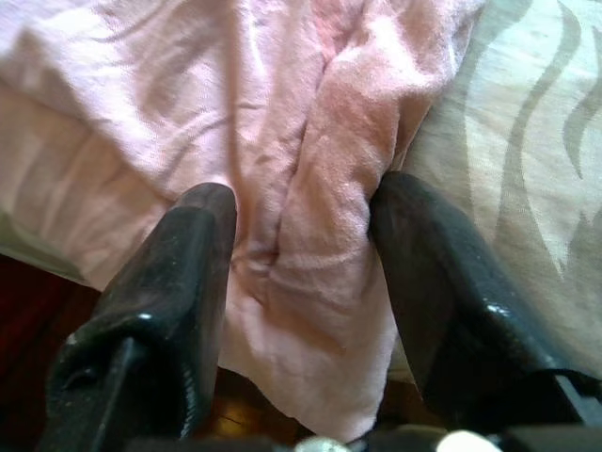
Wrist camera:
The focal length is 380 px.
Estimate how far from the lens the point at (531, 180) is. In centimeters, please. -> 10.1 centimeters
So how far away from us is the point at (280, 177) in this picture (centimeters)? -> 9.9 centimeters
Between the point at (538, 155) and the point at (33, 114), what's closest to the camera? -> the point at (538, 155)
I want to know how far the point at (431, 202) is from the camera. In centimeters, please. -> 8.2 centimeters
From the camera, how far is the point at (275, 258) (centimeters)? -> 10.1 centimeters
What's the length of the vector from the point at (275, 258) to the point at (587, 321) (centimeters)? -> 8.1 centimeters
